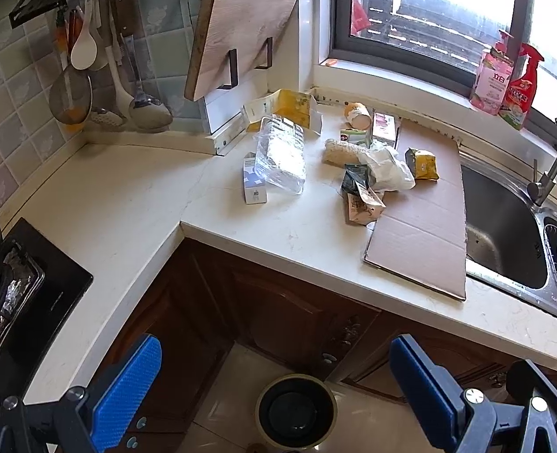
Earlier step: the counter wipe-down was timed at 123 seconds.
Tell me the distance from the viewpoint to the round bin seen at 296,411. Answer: 31.7 inches
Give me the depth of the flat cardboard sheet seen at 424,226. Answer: 16.0 inches
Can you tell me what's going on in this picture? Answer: An open gripper with blue fingers looks over a kitchen counter scattered with packets, wrappers and other litter, with a sink on the right and utensils hanging on the left.
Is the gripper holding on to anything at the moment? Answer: No, its blue fingers are open and empty.
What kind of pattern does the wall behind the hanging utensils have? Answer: A grid of square tiles
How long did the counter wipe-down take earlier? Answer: It took 123 seconds.
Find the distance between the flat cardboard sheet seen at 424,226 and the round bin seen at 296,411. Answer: 31.1 inches
